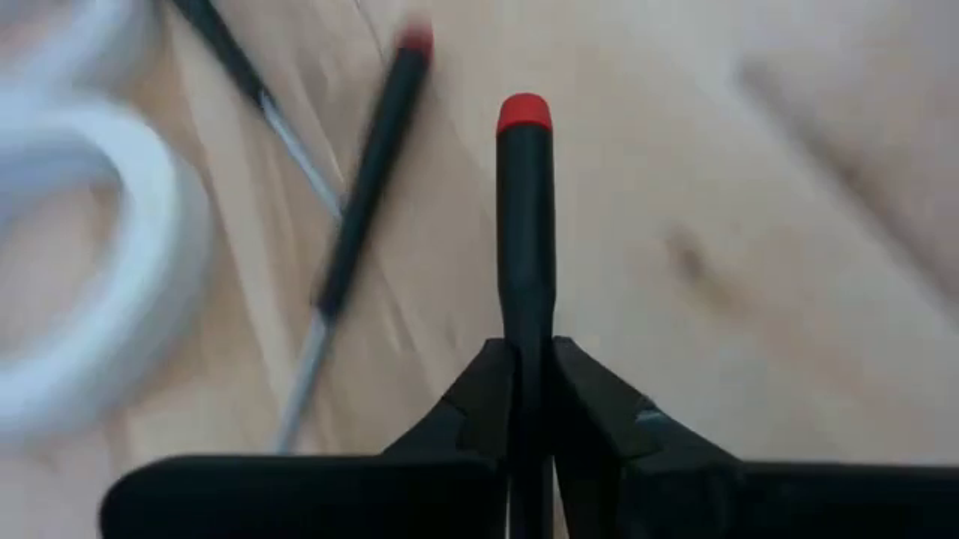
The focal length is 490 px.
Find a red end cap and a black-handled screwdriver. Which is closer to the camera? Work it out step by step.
Red end cap: at (525, 110), depth ~ 12.0 cm
Black-handled screwdriver: at (414, 51), depth ~ 17.0 cm
Comparison: 12.0 < 17.0
Closer: red end cap
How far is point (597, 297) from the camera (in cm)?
14.2
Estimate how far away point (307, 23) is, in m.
0.196
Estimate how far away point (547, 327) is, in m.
0.105
